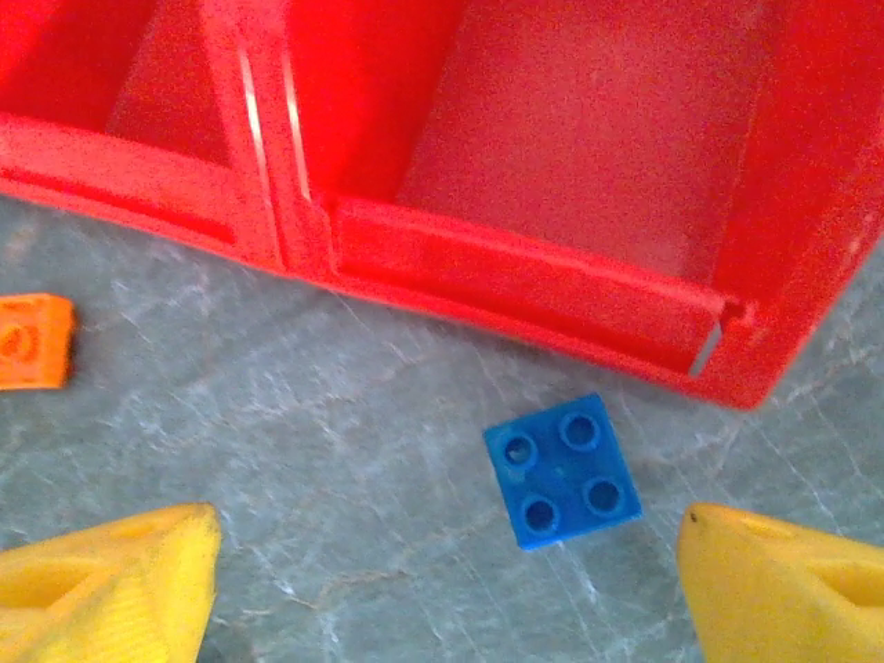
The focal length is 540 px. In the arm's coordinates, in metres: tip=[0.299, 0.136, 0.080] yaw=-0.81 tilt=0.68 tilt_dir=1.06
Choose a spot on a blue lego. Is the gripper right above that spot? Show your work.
Blue lego: at (557, 459)
Spot straight below the gripper: (492, 498)
Error right in the image ~ 0.017 m
Error up in the image ~ 0.010 m
Image right, in the arm's axes = (cos(yaw), sin(yaw)) = (cos(-0.81), sin(-0.81)) = (0.689, -0.724)
Image up, in the arm's axes = (-sin(yaw), cos(yaw)) = (0.724, 0.689)
Move = error right * image right + error up * image up = 0.017 * (0.689, -0.724) + 0.010 * (0.724, 0.689) = (0.019, -0.005) m
New position = tip + move = (0.299, 0.136) + (0.019, -0.005) = (0.318, 0.131) m
Distance to move = sqrt(0.019**2 + (-0.005)**2) = 0.01965 m
Lined up (within 0.02 m)? 0.01965 < 0.02, so yes
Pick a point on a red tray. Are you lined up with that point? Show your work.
Red tray: at (630, 185)
Spot straight below the gripper: (492, 498)
Error right in the image ~ 0.042 m
Error up in the image ~ 0.089 m
Image right, in the arm's axes = (cos(yaw), sin(yaw)) = (cos(-0.81), sin(-0.81)) = (0.689, -0.724)
Image up, in the arm's axes = (-sin(yaw), cos(yaw)) = (0.724, 0.689)
Move = error right * image right + error up * image up = 0.042 * (0.689, -0.724) + 0.089 * (0.724, 0.689) = (0.093, 0.031) m
New position = tip + move = (0.299, 0.136) + (0.093, 0.031) = (0.392, 0.167) m
Distance to move = sqrt(0.093**2 + 0.031**2) = 0.098 m
Lined up (within 0.02 m)? 0.098 >= 0.02, so no
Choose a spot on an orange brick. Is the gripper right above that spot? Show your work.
Orange brick: at (35, 321)
Spot straight below the gripper: (492, 498)
Error right in the image ~ -0.159 m
Error up in the image ~ 0.055 m
Image right, in the arm's axes = (cos(yaw), sin(yaw)) = (cos(-0.81), sin(-0.81)) = (0.689, -0.724)
Image up, in the arm's axes = (-sin(yaw), cos(yaw)) = (0.724, 0.689)
Move = error right * image right + error up * image up = -0.159 * (0.689, -0.724) + 0.055 * (0.724, 0.689) = (-0.070, 0.153) m
New position = tip + move = (0.299, 0.136) + (-0.070, 0.153) = (0.229, 0.289) m
Distance to move = sqrt((-0.070)**2 + 0.153**2) = 0.168 m
Lined up (within 0.02 m)? 0.168 >= 0.02, so no
